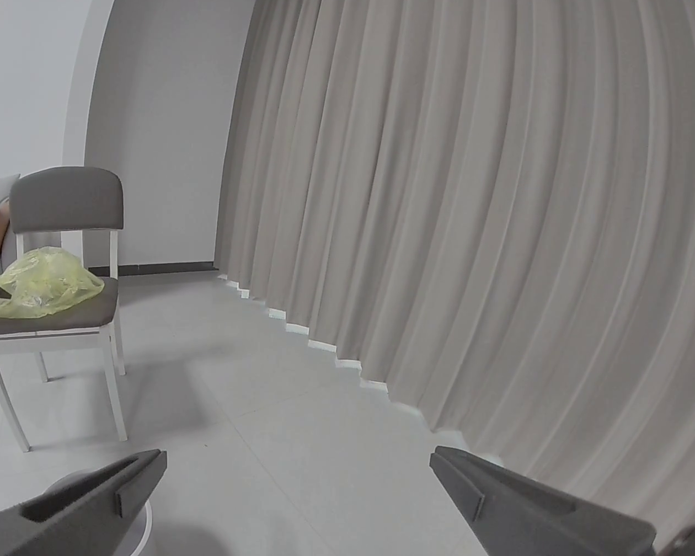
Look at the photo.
please estimate depth for the spot at (268,224)
Roughly is fine. approximately 1.9m
Is the spot at (415,314) more than 3m from where the picture was taken? Return a boolean. false
depth from camera for the spot at (463,298)
Roughly is fine. approximately 1.1m
Estimate depth: the spot at (301,371). Roughly is fine. approximately 1.3m
